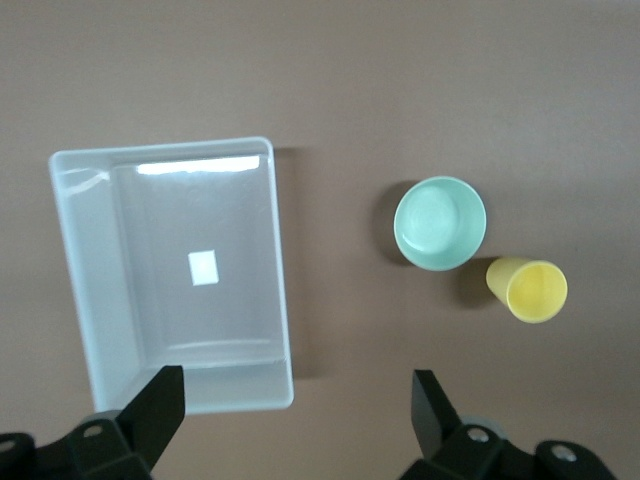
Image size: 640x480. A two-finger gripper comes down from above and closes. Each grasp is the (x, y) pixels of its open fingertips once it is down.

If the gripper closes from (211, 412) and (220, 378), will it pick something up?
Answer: Yes

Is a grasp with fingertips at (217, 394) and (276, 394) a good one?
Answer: No

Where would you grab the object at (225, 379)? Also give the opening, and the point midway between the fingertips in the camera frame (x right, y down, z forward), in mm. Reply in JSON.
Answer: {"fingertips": [[275, 357], [304, 327]], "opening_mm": 52, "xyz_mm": [-41, 122, 482]}

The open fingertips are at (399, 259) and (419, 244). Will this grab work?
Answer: Yes

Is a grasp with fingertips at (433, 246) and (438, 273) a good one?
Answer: Yes

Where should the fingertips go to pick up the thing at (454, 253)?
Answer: [[417, 271], [426, 246]]

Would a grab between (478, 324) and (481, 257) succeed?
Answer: No

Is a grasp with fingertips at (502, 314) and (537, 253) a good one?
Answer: Yes

